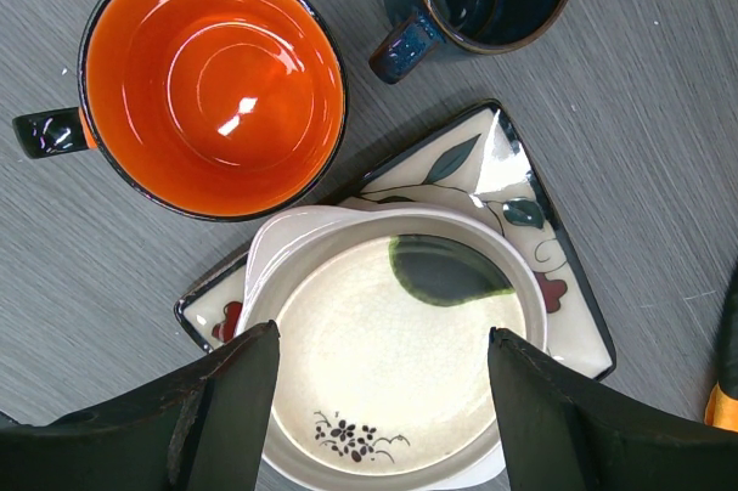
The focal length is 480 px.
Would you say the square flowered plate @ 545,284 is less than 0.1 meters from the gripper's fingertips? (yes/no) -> no
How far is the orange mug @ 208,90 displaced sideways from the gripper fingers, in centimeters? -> left by 9 centimeters
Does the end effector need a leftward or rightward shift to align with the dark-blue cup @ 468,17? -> right
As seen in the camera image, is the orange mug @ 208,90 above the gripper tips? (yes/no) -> yes
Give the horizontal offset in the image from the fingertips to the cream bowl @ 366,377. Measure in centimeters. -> left by 1 centimeter
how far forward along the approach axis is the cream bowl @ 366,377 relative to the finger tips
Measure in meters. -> 0.05 meters
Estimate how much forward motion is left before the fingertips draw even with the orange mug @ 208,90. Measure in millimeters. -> 135 millimeters
